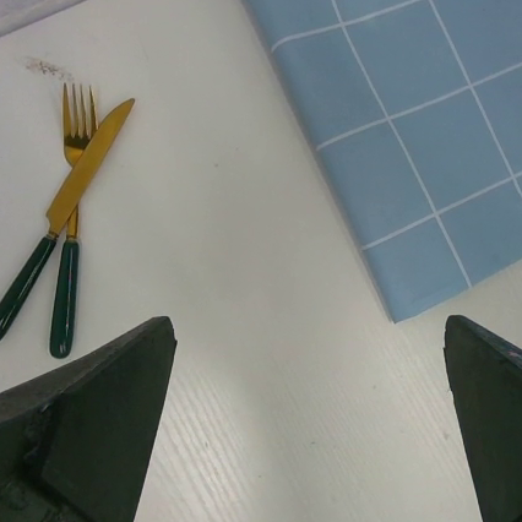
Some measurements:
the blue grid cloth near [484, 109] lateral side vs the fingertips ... right
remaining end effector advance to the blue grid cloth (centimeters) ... 26
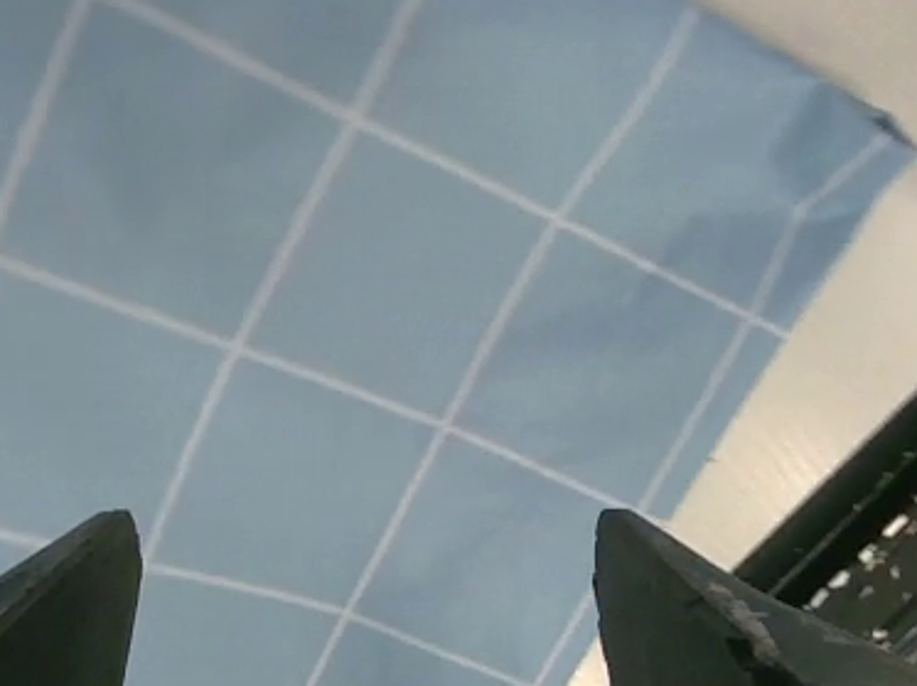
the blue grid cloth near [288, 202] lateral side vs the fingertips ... left
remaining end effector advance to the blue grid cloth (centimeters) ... 16
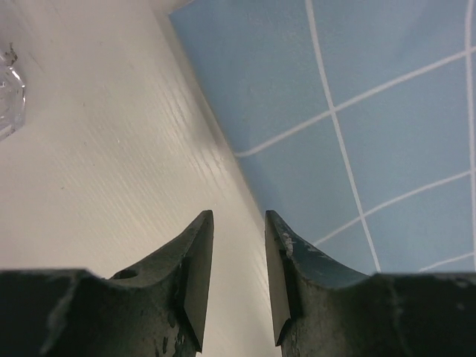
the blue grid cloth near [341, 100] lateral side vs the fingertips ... right
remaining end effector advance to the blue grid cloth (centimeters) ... 7
